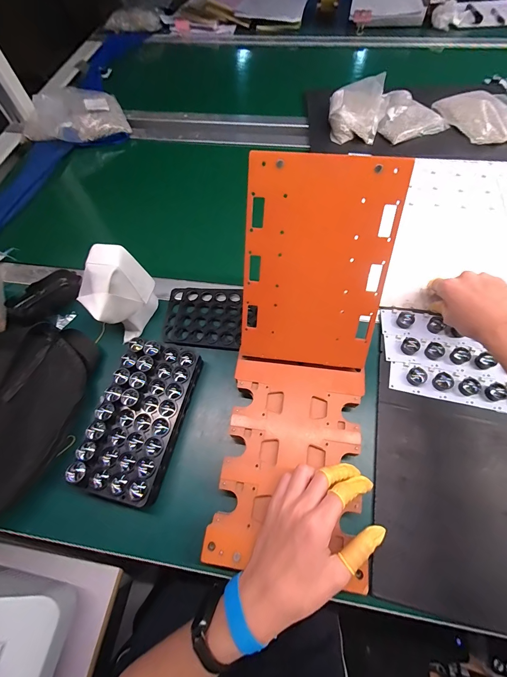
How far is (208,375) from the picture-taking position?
43.6cm

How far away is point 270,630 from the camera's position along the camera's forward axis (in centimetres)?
25.6

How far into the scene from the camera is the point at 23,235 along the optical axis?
0.641m

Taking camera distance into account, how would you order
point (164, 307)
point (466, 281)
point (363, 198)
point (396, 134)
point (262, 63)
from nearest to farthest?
point (363, 198) < point (466, 281) < point (164, 307) < point (396, 134) < point (262, 63)

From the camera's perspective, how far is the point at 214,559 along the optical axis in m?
0.307

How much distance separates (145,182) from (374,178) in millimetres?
742

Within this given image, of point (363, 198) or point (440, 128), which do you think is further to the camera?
point (440, 128)

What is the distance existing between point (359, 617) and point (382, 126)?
3.760ft

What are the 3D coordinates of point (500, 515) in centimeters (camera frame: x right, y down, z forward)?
(28.7, 20.5, 34.3)

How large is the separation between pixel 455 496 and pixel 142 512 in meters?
0.379

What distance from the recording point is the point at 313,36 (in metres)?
0.958

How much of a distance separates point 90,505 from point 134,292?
28.0 centimetres

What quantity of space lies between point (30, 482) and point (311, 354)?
0.371 m

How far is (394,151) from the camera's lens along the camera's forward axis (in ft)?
2.110

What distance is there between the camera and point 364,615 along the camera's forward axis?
71.0 cm

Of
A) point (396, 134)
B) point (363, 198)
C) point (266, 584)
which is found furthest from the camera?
point (396, 134)

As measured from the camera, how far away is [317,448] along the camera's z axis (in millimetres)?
353

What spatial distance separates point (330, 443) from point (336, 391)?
6.5 centimetres

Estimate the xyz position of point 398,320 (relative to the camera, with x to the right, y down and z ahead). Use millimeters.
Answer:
(219, -28, 444)

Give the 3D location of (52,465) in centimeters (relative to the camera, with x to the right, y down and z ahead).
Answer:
(-25.0, 15.7, 36.6)

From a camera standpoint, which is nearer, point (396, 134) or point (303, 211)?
point (303, 211)

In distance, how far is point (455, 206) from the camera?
1.796ft

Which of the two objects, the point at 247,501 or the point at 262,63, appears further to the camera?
the point at 262,63
